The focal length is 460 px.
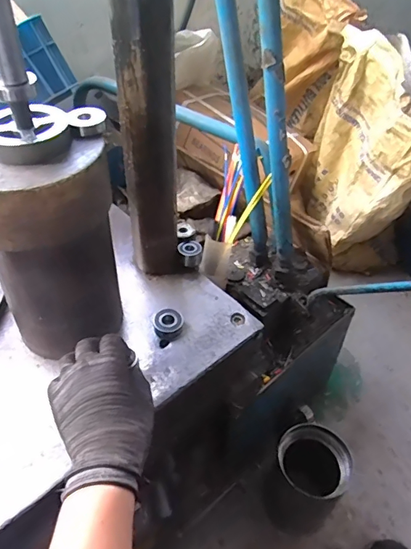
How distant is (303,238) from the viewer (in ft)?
2.804

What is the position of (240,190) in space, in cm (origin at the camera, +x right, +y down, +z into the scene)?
(5.6, -13.7, 74.4)

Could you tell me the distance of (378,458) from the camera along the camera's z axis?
0.964 meters

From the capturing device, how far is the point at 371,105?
1.035 m

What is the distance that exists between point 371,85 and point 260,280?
0.560 metres

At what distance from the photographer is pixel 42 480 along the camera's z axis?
459 millimetres

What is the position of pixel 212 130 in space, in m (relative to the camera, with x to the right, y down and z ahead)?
(0.012, -0.242, 0.760)

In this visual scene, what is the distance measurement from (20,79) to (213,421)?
0.675m

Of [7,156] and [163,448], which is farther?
[163,448]

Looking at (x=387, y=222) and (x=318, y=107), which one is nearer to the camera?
(x=387, y=222)

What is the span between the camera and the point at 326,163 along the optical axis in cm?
118.7

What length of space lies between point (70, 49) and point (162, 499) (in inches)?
38.98

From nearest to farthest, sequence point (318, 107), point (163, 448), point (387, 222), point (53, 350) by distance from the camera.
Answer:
point (53, 350)
point (163, 448)
point (387, 222)
point (318, 107)

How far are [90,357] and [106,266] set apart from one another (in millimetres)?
109

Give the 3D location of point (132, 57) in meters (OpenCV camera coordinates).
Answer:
(-0.074, -0.219, 0.451)

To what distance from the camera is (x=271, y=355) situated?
783mm

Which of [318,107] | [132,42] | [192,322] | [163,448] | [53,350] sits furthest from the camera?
[318,107]

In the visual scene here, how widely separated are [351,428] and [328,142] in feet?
2.212

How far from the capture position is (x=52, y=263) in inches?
17.34

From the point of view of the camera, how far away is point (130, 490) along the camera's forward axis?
0.404 meters

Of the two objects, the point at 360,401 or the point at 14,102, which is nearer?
the point at 14,102

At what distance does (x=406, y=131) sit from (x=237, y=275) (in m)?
0.447

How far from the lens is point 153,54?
0.456 meters
